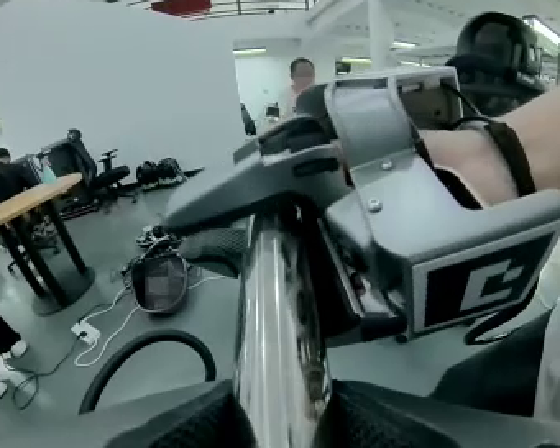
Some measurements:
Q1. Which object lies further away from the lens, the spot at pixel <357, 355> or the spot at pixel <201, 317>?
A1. The spot at pixel <201, 317>.

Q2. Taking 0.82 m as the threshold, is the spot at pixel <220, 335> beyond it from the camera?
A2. Yes.

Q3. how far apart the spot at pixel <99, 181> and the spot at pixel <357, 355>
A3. 3.6 m.

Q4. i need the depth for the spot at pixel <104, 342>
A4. 1.1 m.

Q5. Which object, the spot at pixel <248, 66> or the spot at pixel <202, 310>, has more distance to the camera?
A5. The spot at pixel <248, 66>.

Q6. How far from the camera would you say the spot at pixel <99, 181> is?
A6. 3.0 m.

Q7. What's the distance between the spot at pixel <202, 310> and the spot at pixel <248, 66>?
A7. 5.9 m.

